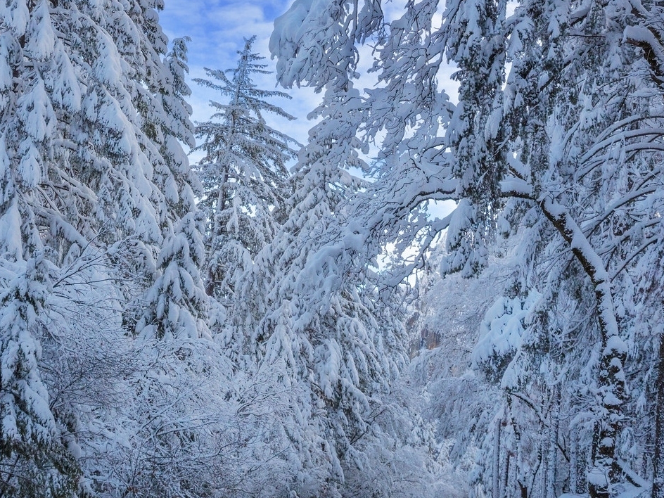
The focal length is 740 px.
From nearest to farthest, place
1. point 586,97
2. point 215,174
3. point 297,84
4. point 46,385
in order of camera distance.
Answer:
point 297,84 < point 46,385 < point 586,97 < point 215,174

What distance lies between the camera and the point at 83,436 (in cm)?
1245

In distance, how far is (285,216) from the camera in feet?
111

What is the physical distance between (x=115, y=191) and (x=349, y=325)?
1529 cm

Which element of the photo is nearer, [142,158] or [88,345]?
[88,345]

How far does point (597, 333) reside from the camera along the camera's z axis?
57.1ft

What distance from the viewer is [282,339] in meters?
27.9

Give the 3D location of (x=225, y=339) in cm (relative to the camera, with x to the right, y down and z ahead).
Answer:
(-400, 336, 2763)

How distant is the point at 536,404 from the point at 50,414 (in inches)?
940

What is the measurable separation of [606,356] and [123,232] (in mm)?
12371

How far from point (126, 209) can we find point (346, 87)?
995 centimetres

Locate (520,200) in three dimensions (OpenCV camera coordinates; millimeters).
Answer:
(3431, -898, 13630)

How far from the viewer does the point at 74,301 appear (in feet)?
38.4

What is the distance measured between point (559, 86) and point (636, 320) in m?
6.31

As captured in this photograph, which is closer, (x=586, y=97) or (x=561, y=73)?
(x=561, y=73)

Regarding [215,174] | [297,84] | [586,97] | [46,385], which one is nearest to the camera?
[297,84]

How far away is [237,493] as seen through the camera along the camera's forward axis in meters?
20.3

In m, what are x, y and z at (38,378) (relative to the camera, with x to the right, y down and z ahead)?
(-3.90, 1.71, 9.75)

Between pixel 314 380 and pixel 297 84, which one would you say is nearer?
pixel 297 84

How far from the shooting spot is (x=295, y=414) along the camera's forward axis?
27.0 metres

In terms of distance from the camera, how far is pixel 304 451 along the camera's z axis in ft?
91.8

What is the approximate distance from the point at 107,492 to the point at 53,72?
882 cm

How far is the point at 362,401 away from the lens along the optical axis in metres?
32.5
